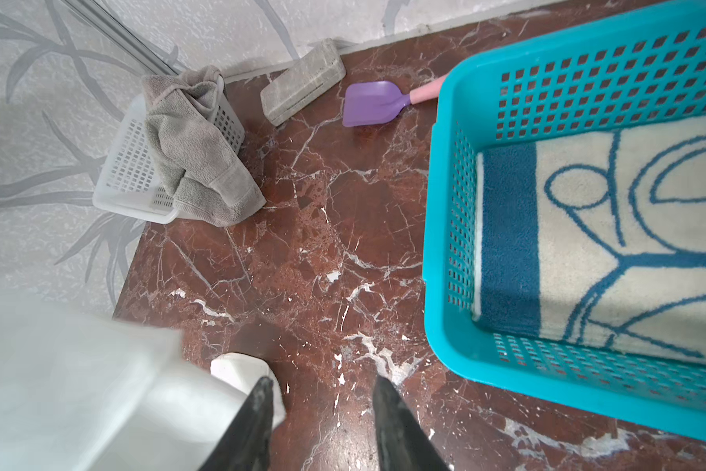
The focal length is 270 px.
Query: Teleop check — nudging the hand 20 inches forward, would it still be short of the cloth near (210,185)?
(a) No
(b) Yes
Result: a
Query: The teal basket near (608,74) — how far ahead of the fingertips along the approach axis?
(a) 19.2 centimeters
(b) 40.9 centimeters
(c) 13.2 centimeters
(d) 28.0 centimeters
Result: a
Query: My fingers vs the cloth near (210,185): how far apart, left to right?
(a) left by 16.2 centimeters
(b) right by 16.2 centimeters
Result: a
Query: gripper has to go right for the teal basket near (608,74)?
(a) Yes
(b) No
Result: a
